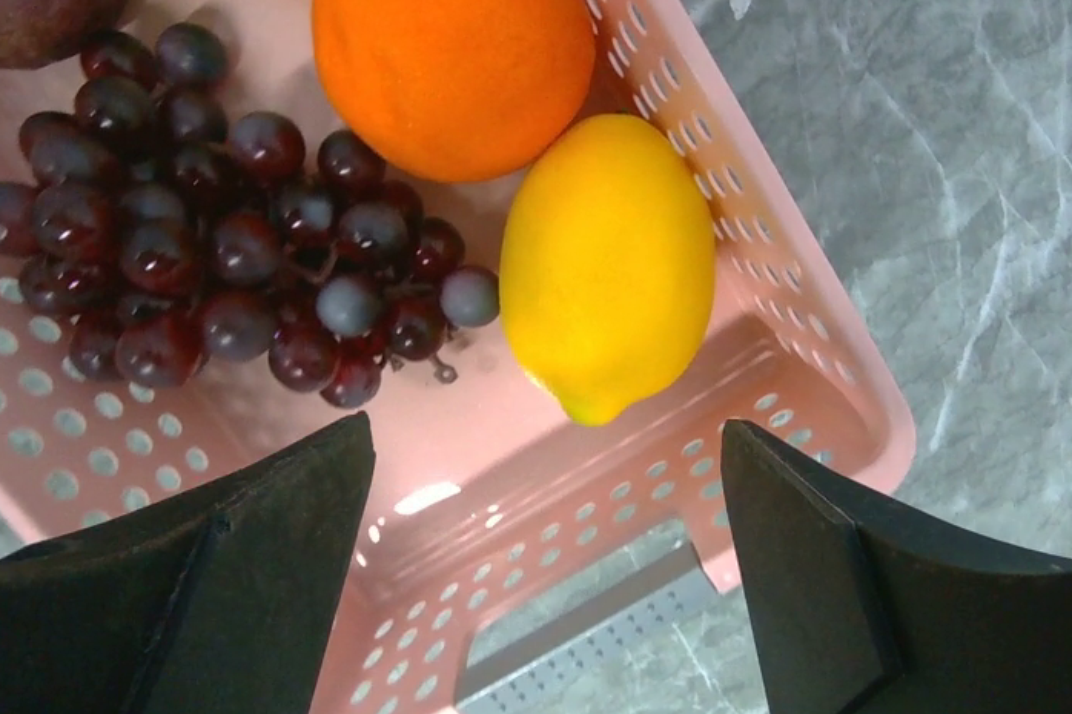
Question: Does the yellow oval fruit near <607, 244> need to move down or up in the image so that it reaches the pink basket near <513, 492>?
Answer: down

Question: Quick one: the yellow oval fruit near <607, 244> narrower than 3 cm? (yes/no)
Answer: no

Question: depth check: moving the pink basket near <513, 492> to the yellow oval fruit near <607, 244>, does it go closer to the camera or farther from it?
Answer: closer

